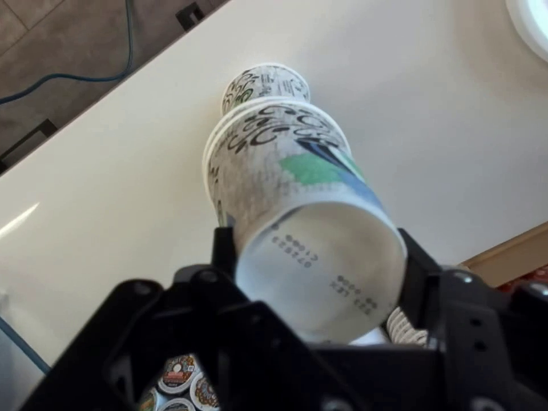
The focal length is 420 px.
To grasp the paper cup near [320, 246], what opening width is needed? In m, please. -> Close to 0.053m.
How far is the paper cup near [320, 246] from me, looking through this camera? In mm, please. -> The paper cup near [320, 246] sits about 147mm away.
